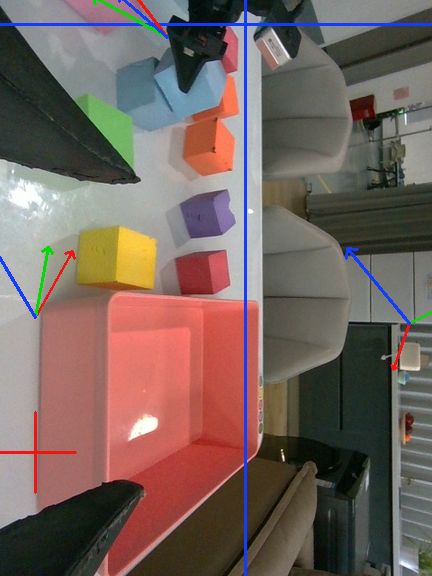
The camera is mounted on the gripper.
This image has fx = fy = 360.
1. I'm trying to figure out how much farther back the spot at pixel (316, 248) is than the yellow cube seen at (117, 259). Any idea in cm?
Approximately 65.0 cm.
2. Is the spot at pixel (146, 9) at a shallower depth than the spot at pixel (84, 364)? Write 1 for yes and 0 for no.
0
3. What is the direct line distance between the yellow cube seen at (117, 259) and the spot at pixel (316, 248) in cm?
I'd say 76.6 cm.
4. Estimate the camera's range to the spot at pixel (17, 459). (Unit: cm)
34.2 cm from the camera.
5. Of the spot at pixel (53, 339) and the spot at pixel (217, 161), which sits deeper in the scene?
The spot at pixel (217, 161) lies farther out.
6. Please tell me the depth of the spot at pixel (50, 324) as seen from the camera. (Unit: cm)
I'd estimate 35.3 cm.
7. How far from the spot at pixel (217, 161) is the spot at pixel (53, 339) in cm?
38.7 cm or so.
